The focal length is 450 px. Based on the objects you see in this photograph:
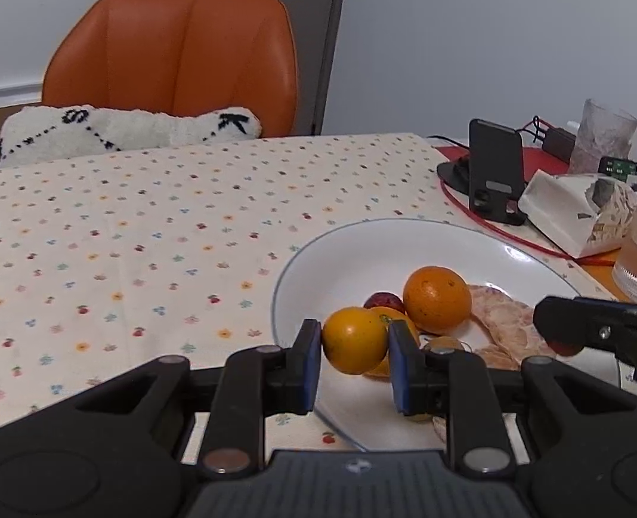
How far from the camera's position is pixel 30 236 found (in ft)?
1.00

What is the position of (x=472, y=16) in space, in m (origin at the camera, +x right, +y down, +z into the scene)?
(0.406, -0.649, 1.013)

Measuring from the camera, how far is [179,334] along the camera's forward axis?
0.25 metres

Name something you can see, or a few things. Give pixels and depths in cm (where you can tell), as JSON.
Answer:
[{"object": "white plate", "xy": [362, 239], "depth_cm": 29.9}, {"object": "paper bag", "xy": [577, 209], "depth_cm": 35.5}, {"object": "small tangerine", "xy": [356, 341], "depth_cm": 14.7}, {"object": "black phone stand", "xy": [496, 173], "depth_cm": 42.7}, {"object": "small red fruit", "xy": [384, 301]}, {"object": "orange chair", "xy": [171, 59], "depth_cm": 70.9}]

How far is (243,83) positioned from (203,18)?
0.16 m

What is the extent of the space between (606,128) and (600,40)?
454 millimetres

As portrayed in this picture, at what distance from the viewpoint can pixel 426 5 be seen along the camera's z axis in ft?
3.81

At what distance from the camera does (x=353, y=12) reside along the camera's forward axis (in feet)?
5.00

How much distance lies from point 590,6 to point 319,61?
1209 millimetres

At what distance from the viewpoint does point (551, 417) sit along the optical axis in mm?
70

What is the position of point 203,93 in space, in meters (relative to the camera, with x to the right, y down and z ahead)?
(-0.206, -0.283, 0.720)

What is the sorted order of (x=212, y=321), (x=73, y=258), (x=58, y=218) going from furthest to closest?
(x=58, y=218)
(x=73, y=258)
(x=212, y=321)

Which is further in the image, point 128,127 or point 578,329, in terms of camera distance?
point 128,127

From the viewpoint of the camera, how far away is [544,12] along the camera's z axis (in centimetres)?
80.9

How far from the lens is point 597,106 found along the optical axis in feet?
1.46

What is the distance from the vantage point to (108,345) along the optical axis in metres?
0.24

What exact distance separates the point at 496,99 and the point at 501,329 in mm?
939

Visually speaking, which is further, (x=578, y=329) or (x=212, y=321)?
(x=212, y=321)
